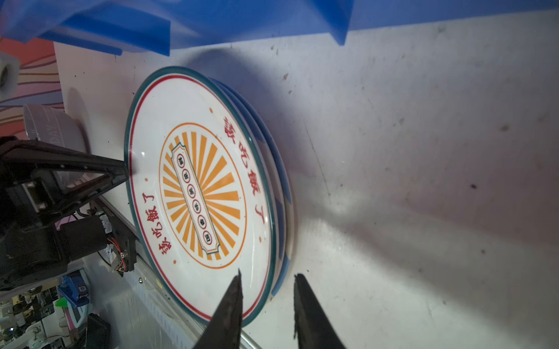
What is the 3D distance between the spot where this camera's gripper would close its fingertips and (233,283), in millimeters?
19

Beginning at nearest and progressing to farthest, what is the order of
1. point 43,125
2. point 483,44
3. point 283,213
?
1. point 483,44
2. point 283,213
3. point 43,125

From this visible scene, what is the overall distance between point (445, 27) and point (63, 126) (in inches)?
20.65

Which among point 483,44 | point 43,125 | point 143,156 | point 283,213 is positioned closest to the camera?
point 483,44

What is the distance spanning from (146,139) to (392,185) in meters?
0.210

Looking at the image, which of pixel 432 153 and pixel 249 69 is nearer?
pixel 432 153

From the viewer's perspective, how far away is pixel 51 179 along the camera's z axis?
17.4 cm

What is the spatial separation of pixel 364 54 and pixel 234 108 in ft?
0.231

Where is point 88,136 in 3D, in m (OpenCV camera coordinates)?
(-0.356, -0.068, 0.386)

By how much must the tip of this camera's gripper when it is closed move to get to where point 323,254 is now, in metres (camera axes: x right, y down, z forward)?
(0.037, 0.000, 0.036)

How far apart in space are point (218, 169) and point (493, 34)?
5.97 inches

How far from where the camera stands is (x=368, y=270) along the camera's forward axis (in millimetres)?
115

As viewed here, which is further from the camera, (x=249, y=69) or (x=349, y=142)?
(x=249, y=69)

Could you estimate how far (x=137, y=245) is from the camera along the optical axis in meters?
0.328

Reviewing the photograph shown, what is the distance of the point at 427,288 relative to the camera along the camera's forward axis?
0.099m

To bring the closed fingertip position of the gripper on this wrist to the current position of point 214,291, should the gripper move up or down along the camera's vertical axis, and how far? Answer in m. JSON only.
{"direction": "down", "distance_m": 0.052}

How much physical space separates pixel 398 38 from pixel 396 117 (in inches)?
1.26

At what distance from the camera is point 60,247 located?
1.002ft

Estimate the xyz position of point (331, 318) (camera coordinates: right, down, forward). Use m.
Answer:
(0.043, 0.093, 0.135)

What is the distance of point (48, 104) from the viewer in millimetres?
484

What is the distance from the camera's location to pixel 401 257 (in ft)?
0.340

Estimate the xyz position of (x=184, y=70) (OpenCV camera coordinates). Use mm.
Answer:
(-56, -64, 129)

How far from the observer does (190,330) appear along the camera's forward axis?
25.7cm

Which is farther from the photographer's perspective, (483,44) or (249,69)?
(249,69)

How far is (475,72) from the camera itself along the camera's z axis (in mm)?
76

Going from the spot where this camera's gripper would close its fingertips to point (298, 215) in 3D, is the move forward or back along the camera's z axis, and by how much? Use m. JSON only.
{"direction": "forward", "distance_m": 0.041}

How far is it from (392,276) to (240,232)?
10.0 cm
